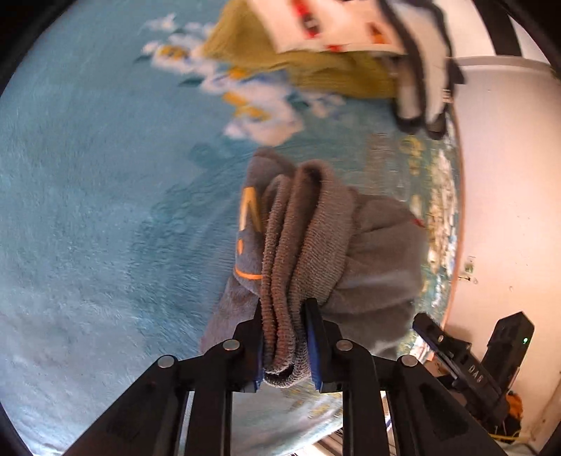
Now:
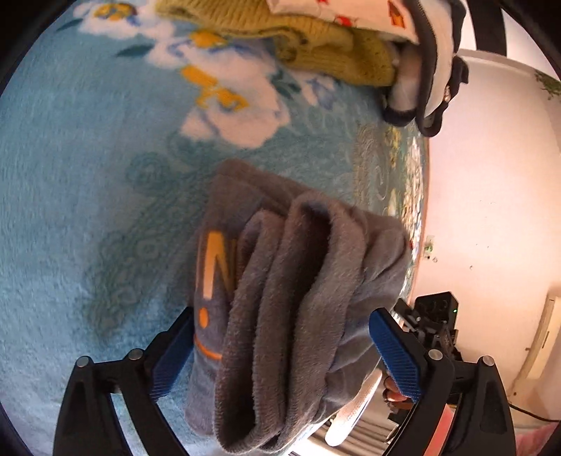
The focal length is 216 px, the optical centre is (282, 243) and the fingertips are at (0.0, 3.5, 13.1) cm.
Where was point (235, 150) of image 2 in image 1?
[261, 146]
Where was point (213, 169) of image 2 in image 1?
[245, 157]
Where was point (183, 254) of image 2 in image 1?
[222, 206]
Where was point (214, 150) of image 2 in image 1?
[246, 145]
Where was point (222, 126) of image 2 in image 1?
[251, 131]
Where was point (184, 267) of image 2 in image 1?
[220, 215]
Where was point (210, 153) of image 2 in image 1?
[243, 147]
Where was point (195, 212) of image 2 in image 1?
[233, 181]
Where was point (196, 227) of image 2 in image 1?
[233, 190]
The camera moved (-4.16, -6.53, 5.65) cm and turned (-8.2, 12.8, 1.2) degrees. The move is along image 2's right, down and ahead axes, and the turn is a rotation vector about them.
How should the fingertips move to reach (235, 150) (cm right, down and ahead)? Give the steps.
In image 1: (261, 146)
Lens distortion: too large to triangulate
Depth ≈ 12.2 cm
Right of the camera ≈ -2.9 cm
Down from the camera ≈ -5.7 cm
Offset = (right, down, depth) - fingertips = (-2.9, -5.7, 12.2) - (0.0, 3.5, 13.1) = (-2.9, -9.2, -0.9) cm
Between the fingers? no
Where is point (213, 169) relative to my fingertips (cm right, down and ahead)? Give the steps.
In image 1: (245, 157)
Lens distortion: too large to triangulate
Depth ≈ 11.5 cm
Right of the camera ≈ -4.0 cm
Down from the camera ≈ -4.2 cm
Offset = (right, down, depth) - fingertips = (-4.0, -4.2, 11.5) - (0.0, 3.5, 13.1) = (-4.0, -7.7, -1.6) cm
Between the fingers? no
